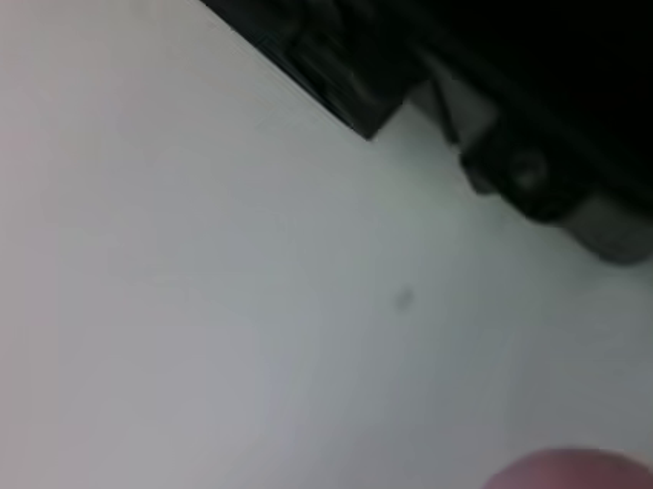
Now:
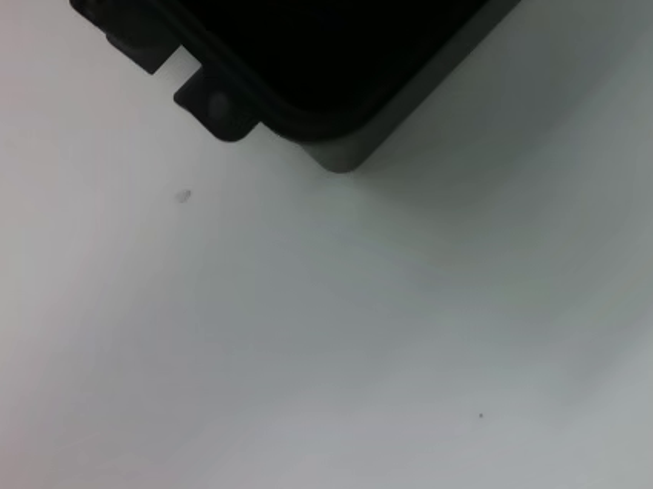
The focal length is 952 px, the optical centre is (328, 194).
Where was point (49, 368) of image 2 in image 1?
out of view
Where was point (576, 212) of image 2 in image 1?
out of view
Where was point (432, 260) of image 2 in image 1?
out of view
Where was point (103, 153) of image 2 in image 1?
[297, 242]
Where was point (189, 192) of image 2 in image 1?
[410, 291]
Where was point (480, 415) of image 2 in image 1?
out of view
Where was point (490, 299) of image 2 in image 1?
out of view
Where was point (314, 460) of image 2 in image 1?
out of view
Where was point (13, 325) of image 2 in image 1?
[187, 468]
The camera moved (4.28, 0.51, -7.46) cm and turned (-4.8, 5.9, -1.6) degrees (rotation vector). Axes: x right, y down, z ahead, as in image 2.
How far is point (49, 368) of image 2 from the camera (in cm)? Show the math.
In image 1: out of view, so can't triangulate
Estimated depth ≈ 32.5 cm
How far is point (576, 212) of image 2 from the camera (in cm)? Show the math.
In image 1: out of view, so can't triangulate
Estimated depth ≈ 31.0 cm
